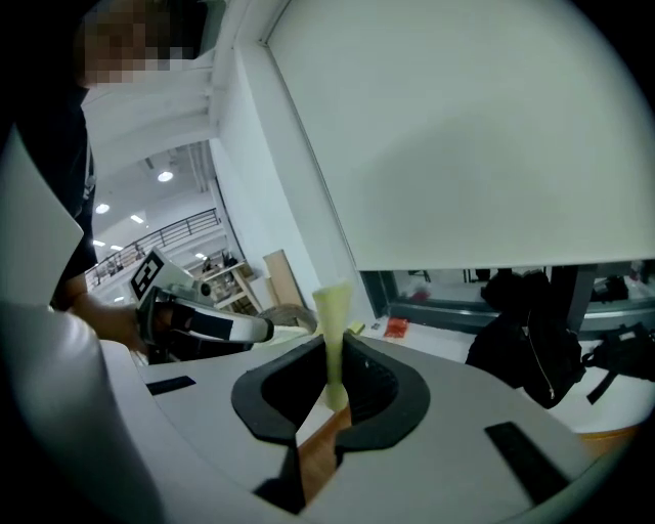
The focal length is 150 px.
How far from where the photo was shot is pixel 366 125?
1.408 feet

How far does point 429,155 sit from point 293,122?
68.6 cm

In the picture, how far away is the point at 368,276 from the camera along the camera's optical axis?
33.40 inches

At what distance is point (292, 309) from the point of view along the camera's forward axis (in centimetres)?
90.8

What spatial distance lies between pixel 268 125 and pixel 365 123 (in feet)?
1.53

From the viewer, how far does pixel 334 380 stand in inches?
3.75

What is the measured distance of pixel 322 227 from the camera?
2.314ft

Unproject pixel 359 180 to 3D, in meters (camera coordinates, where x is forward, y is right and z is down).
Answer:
(0.557, 0.103, -0.307)

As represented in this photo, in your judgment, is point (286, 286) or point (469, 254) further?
point (286, 286)

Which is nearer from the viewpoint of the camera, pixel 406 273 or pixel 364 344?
pixel 364 344

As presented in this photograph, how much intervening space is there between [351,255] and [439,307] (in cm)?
53.6

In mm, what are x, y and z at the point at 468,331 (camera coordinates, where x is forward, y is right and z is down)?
(502, 577, 305)

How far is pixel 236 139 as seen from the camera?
85.3 centimetres

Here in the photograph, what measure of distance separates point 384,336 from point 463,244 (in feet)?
1.92

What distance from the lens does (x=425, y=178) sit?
0.38m

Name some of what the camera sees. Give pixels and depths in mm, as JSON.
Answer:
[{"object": "cloth", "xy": [334, 338], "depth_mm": 97}]

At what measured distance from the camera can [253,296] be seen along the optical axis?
4.876 ft

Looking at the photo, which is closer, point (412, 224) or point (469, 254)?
point (469, 254)
